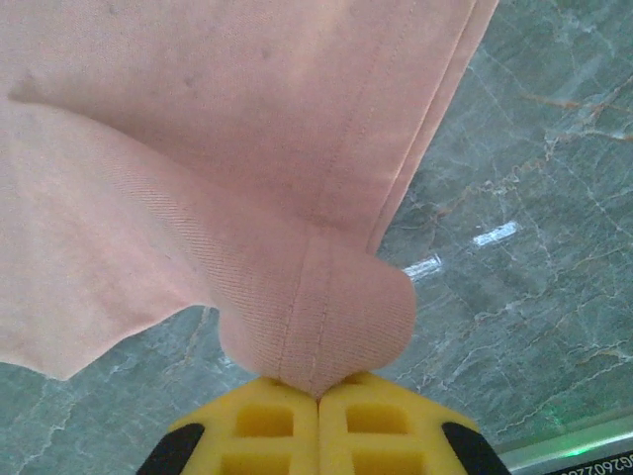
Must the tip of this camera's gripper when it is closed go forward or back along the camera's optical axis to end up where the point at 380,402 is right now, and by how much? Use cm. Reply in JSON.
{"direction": "back", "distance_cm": 2.2}

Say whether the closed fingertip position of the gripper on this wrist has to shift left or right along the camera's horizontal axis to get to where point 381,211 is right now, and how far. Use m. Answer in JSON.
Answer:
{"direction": "right", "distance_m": 0.026}

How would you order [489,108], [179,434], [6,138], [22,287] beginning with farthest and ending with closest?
[22,287]
[6,138]
[489,108]
[179,434]

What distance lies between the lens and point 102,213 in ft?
0.56

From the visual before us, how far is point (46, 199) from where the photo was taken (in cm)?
17.8

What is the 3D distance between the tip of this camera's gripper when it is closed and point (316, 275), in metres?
0.03

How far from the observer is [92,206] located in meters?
0.17

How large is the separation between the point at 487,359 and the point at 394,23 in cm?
15.2

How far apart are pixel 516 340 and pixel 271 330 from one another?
14.0 centimetres

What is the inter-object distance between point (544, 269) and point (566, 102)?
68 mm

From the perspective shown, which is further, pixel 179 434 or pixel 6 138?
pixel 6 138

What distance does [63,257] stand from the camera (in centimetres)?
18.7

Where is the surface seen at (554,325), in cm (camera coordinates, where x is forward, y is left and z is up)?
(17.2, -10.5, -4.1)

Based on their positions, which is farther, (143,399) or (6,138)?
(143,399)

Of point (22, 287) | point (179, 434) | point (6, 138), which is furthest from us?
point (22, 287)

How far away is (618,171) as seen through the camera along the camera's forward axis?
0.490 feet

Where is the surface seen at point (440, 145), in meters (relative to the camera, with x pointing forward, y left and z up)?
(0.154, -0.048, 0.035)

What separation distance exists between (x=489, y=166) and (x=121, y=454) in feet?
0.84

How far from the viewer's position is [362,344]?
0.08 meters

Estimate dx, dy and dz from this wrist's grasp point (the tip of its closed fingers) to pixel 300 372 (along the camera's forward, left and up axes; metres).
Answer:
(-0.015, 0.005, 0.007)

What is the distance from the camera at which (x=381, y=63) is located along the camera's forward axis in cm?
14.7

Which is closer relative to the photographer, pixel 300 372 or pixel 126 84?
pixel 300 372

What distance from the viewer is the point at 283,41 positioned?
14.9 centimetres

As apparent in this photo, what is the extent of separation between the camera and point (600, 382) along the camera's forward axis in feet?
0.58

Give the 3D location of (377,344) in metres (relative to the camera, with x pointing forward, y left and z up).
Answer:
(0.083, -0.012, -0.024)

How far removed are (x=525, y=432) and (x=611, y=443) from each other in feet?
0.15

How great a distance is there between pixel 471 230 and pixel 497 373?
0.07m
